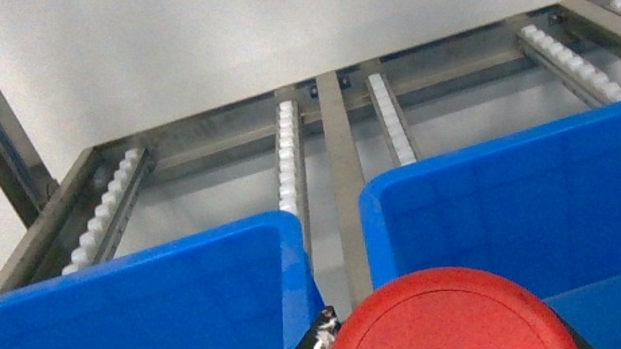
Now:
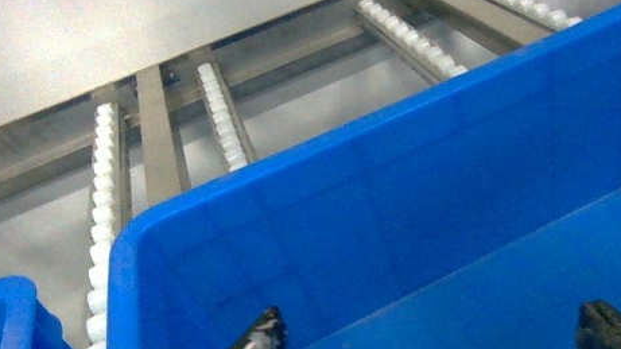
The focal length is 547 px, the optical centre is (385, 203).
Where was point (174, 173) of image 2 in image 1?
[355, 162]
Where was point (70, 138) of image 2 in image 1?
[254, 128]
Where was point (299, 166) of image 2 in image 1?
[515, 151]
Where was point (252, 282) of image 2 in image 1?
[452, 249]
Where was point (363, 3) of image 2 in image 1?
[526, 29]
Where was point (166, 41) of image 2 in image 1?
[342, 52]
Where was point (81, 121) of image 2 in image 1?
[263, 115]
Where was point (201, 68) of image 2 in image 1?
[371, 77]
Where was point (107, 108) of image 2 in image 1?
[288, 105]
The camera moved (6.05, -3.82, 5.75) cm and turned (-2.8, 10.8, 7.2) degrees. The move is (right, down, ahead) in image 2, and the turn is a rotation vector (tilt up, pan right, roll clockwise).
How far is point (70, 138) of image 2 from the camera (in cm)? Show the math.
In image 1: (254, 128)
Lens distortion: small
With the camera's turn undone = (254, 128) rotated by (2.8, -10.8, -7.2) degrees = (126, 120)
Shift in x = 126 − 70 = 56 px
Pixels from centre = 126 − 385 = -259 px
Depth = (focal length × move right − pixels from centre × move ahead) ÷ shift = (547 × 6.05 − (-259) × 5.75) ÷ 56 = (3309.35 − (-1489.25)) ÷ 56 = 4798.6 ÷ 56 = 85.7 cm
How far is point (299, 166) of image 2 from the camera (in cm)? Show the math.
In image 1: (515, 151)
Lens distortion: small
With the camera's turn undone = (515, 151) rotated by (2.8, -10.8, -7.2) degrees = (401, 116)
Shift in x = 401 − 299 = 102 px
Pixels from centre = 401 − 385 = 16 px
Depth = (focal length × move right − pixels from centre × move ahead) ÷ shift = (547 × 6.05 − 16 × 5.75) ÷ 102 = (3309.35 − 92) ÷ 102 = 3217.35 ÷ 102 = 31.5 cm
